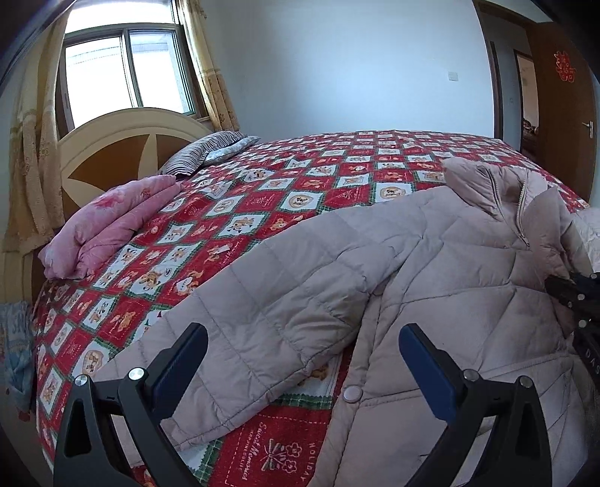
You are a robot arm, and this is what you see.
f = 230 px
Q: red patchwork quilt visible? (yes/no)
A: yes
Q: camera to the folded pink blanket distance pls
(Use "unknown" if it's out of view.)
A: 0.488 metres, roughly.
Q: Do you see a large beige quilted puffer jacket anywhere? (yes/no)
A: yes
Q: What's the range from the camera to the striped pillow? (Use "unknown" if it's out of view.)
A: The depth is 1.092 metres.
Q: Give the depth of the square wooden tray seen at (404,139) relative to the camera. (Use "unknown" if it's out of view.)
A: unknown
